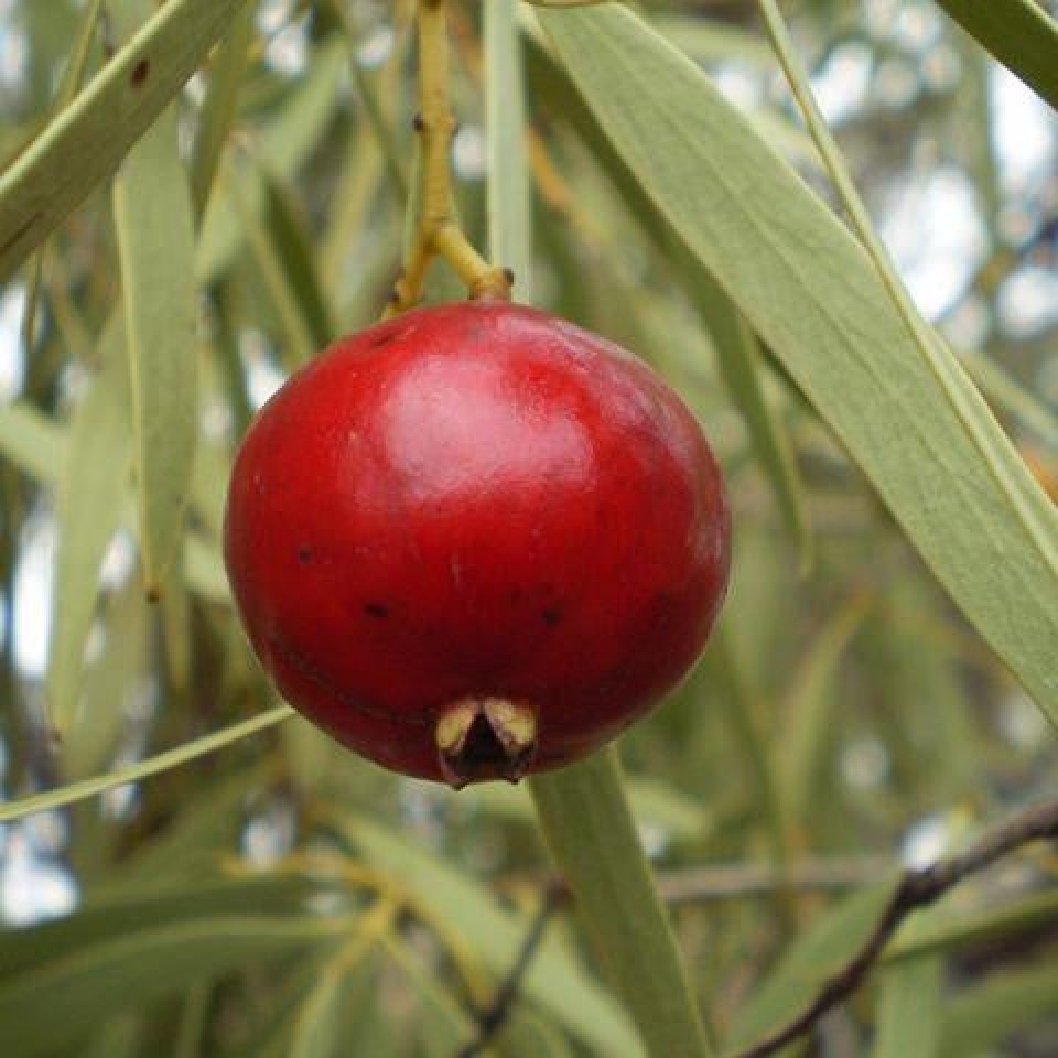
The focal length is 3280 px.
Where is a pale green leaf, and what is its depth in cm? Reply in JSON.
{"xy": [87, 521], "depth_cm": 21.2}
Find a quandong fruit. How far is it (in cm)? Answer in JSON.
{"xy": [477, 541], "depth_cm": 15.5}
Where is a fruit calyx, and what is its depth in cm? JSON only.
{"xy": [486, 739], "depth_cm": 15.9}
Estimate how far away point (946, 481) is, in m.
0.165
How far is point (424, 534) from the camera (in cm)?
15.5
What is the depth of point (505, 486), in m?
0.156
